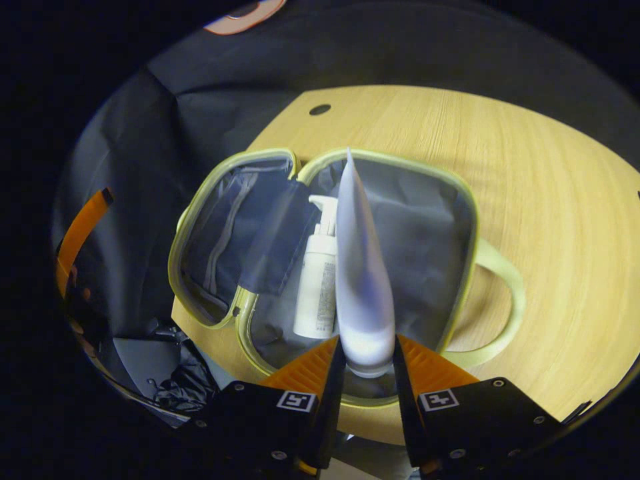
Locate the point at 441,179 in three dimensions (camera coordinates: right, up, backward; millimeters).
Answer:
(127, 76, -195)

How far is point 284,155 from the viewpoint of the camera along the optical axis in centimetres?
30.2

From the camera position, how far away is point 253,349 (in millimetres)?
208

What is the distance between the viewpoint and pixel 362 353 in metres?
0.11

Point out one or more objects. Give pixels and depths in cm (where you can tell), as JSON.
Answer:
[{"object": "white squeeze tube", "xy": [361, 280]}, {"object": "white pump bottle", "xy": [317, 280], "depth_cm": 22.8}, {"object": "round light-wood table", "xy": [569, 220]}]

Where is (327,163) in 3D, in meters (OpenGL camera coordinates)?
(0.006, 0.114, -0.267)

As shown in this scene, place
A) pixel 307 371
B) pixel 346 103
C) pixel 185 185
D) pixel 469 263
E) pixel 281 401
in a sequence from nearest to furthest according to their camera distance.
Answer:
pixel 281 401
pixel 307 371
pixel 469 263
pixel 346 103
pixel 185 185

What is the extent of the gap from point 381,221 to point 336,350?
184mm

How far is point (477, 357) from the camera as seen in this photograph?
13.1cm

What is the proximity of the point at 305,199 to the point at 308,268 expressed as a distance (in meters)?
0.10

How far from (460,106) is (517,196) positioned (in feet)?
0.83

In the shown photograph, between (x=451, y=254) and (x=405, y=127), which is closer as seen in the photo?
(x=451, y=254)

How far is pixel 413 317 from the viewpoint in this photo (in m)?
0.20

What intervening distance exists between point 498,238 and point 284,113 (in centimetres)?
58.6

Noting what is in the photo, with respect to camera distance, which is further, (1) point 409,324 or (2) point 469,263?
(1) point 409,324

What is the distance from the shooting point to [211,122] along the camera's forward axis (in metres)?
0.60

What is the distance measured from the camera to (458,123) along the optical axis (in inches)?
10.70

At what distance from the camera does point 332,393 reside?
75mm
